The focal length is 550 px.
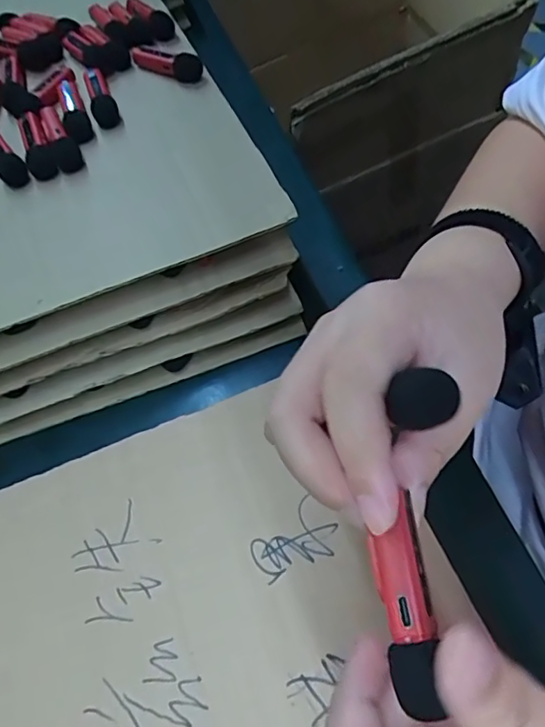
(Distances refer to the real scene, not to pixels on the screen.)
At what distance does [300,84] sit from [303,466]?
37.18 inches

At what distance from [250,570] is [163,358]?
0.158 metres

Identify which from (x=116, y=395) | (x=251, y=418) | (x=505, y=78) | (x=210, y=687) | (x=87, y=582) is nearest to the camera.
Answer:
(x=210, y=687)

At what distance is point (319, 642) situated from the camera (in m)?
0.288

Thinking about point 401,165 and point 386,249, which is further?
point 386,249

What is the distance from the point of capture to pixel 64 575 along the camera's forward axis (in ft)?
1.044

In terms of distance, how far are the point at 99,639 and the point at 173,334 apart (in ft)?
0.628

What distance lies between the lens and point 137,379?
0.394 m

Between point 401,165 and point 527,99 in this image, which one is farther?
point 401,165

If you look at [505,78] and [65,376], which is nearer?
[65,376]

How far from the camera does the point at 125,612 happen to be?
11.96 inches

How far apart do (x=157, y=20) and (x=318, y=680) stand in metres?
0.506

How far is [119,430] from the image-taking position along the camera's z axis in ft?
1.312

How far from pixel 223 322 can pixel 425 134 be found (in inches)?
22.23

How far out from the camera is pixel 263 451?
342 millimetres

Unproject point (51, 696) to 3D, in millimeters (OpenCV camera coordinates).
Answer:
(-116, 174, 288)

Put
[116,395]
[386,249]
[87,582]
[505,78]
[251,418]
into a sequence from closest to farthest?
[87,582]
[251,418]
[116,395]
[505,78]
[386,249]

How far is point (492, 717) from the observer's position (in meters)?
0.133

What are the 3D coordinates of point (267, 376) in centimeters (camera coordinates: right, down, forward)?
(-0.4, 1.0, 41.1)

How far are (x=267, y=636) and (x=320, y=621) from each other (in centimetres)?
2.9

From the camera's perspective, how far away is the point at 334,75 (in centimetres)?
98.6

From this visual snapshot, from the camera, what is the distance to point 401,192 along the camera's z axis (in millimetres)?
879

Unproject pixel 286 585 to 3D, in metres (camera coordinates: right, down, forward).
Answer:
(0.008, 0.123, 0.305)
